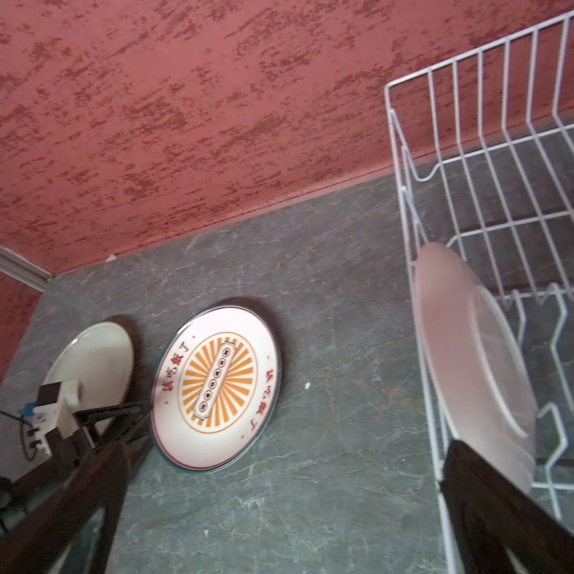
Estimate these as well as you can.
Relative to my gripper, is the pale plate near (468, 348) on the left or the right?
Right.
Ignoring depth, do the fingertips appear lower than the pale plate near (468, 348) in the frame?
Yes.
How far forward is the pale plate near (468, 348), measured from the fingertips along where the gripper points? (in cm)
9.6 centimetres.
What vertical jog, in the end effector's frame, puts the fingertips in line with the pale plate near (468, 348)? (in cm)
Down by 3.7 centimetres.
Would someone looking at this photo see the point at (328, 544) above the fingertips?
No.
